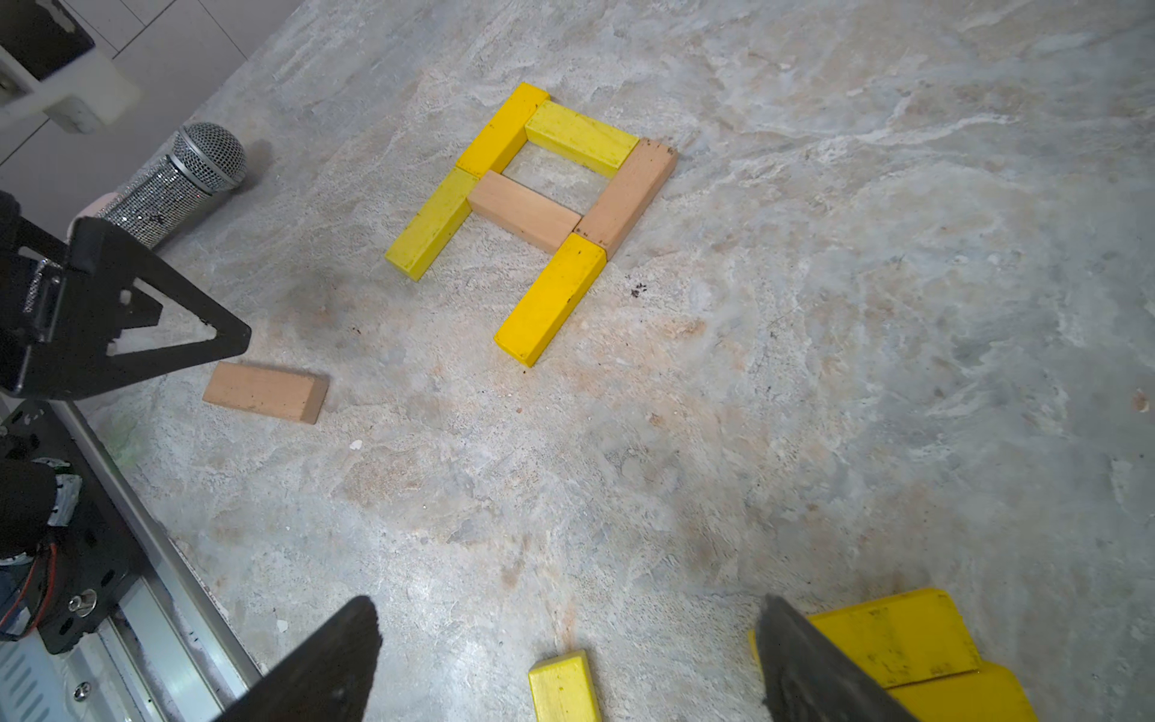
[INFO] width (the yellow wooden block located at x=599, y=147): 3.4cm
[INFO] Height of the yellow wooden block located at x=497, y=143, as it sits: 1.5cm
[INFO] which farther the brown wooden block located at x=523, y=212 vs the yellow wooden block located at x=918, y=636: the brown wooden block
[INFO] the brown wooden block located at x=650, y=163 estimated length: 8.7cm
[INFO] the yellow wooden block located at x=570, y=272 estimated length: 9.2cm
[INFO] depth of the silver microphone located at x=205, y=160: 34.9cm
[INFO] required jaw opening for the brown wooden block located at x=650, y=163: 3.2cm
